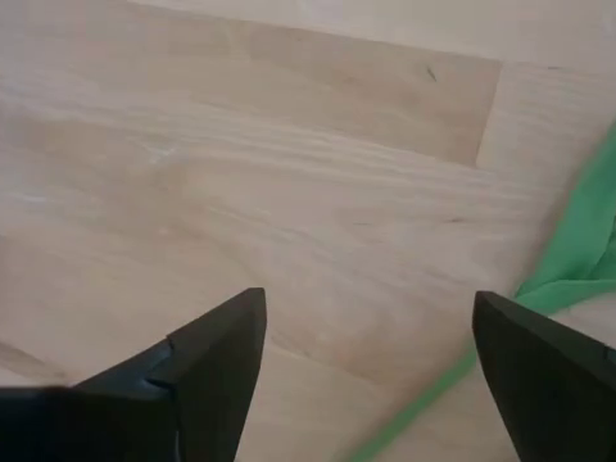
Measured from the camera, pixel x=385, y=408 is 0.16 m away.
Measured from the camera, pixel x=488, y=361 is 0.09 m away.
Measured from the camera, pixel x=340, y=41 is 0.19 m away.
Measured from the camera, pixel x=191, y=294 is 0.19 m away.
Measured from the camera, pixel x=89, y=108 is 0.23 m away.
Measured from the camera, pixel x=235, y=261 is 0.19 m away.
